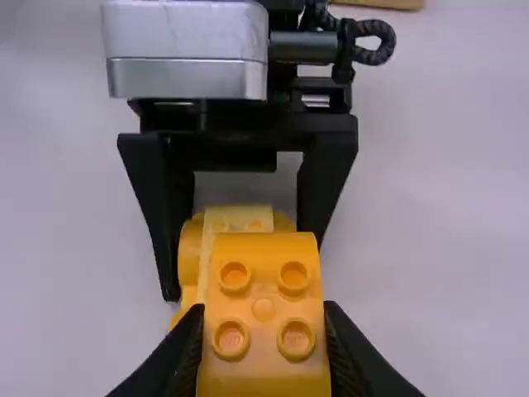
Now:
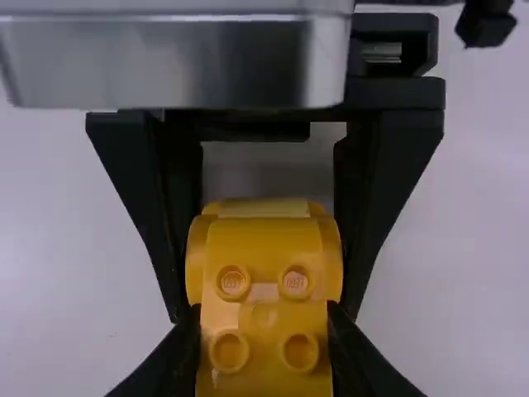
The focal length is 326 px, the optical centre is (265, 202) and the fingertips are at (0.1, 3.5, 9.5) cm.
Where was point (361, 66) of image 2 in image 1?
[302, 106]
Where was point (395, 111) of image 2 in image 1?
[325, 134]
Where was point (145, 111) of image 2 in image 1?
[158, 133]
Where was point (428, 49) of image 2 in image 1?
[344, 97]
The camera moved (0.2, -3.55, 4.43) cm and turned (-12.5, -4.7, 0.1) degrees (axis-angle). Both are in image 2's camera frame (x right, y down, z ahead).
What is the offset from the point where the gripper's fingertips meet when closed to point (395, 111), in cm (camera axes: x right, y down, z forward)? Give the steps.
Same point in image 1: (325, 134)
Lens distortion: small
With the camera's turn undone = (325, 134) rotated by (12.5, 4.7, -0.1) degrees = (359, 53)
Disparity in y = 53 − 111 = -58 px
Pixels from centre = 53 − 202 = -149 px
Depth = (focal length × move down − pixels from centre × move ahead) / disparity = (326 × (-3.55) − (-149) × 4.43) / (-58) = (-1157.3 − (-660.07)) / (-58) = -497.23 / (-58) = 8.6 cm
Right of the camera = (x − centre x) × depth / focal length = (395 − 265) × 8.6 / 326 = 3.4 cm
Down from the camera = (y − centre y) × depth / focal length = (111 − 202) × 8.6 / 326 = -2.4 cm
From the fingertips = (right, down, depth) − fingertips = (3.4, -2.4, 8.6) − (0.1, 3.5, 9.5) = (3.3, -5.9, -0.9) cm
Between the fingers? no
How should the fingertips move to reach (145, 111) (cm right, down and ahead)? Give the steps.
Same point in image 1: (158, 133)
Lens distortion: small
With the camera's turn undone = (158, 133) rotated by (12.5, 4.7, -0.1) degrees = (180, 57)
Disparity in y = 57 − 111 = -54 px
Pixels from centre = 57 − 202 = -145 px
Depth = (focal length × move down − pixels from centre × move ahead) / disparity = (326 × (-3.55) − (-145) × 4.43) / (-54) = (-1157.3 − (-642.35)) / (-54) = -514.95 / (-54) = 9.5 cm
Right of the camera = (x − centre x) × depth / focal length = (145 − 265) × 9.5 / 326 = -3.5 cm
Down from the camera = (y − centre y) × depth / focal length = (111 − 202) × 9.5 / 326 = -2.7 cm
From the fingertips = (right, down, depth) − fingertips = (-3.5, -2.7, 9.5) − (0.1, 3.5, 9.5) = (-3.6, -6.2, 0.0) cm
Between the fingers? no
